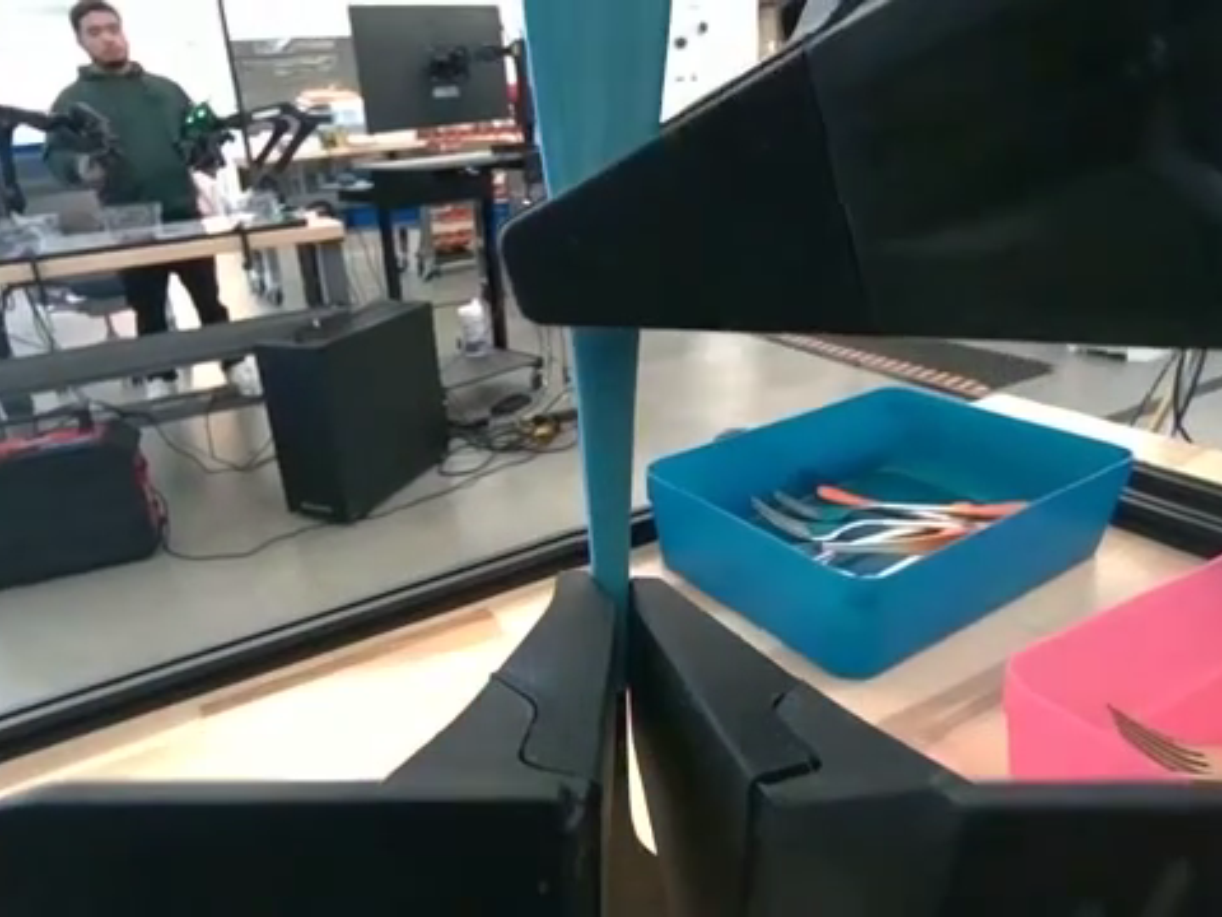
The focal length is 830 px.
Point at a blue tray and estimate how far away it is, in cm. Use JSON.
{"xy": [897, 434], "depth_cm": 64.9}
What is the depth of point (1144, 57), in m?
0.074
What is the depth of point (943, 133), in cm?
7.8
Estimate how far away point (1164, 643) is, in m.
0.375
